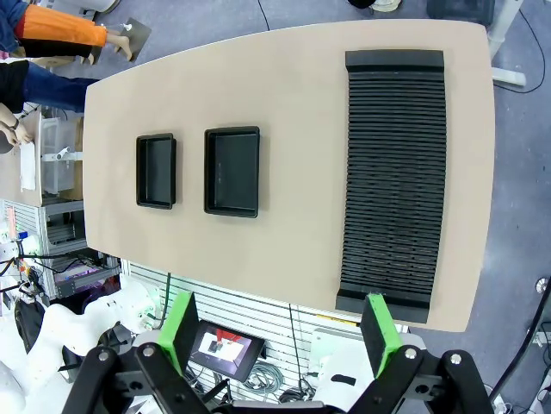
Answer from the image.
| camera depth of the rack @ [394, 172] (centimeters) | 51.1 |
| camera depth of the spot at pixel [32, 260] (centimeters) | 156.9 |
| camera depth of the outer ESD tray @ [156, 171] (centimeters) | 78.5 |
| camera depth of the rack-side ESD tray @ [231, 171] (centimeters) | 68.2 |
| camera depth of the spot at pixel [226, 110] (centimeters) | 66.5 |
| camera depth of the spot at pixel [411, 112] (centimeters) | 48.1 |
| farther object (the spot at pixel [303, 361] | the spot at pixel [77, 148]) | spot at pixel [77, 148] |
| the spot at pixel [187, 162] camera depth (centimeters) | 73.4 |
